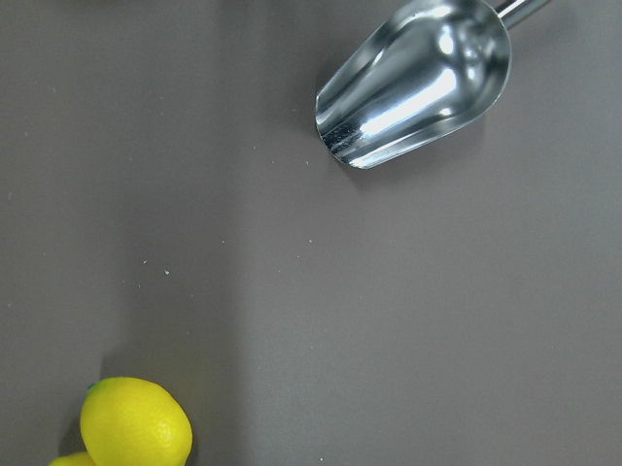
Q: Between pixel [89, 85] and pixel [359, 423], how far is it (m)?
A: About 0.347 metres.
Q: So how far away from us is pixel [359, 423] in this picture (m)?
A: About 0.369 metres.
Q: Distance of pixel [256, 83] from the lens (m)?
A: About 0.356 metres.
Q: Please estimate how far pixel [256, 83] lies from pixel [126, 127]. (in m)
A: About 0.108 metres.
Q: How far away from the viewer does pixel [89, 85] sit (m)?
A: About 0.354 metres.
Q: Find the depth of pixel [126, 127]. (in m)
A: About 0.356 metres.
